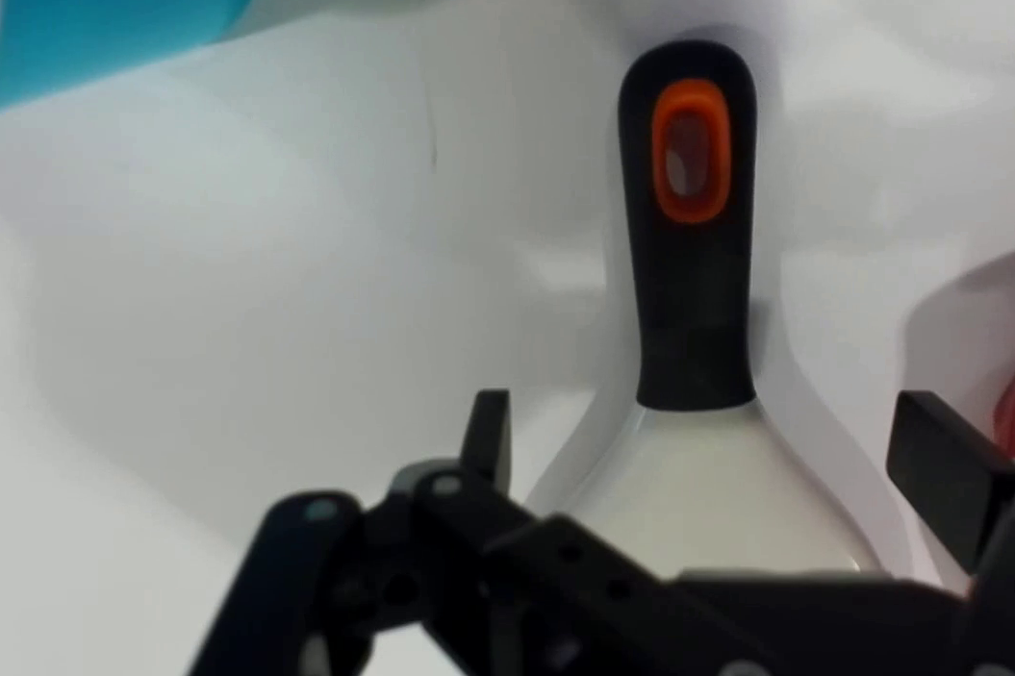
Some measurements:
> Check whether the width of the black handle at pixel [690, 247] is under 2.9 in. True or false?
true
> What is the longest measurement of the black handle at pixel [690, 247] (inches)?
approximately 4.3 in
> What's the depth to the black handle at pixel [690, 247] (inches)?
approximately 8.3 in
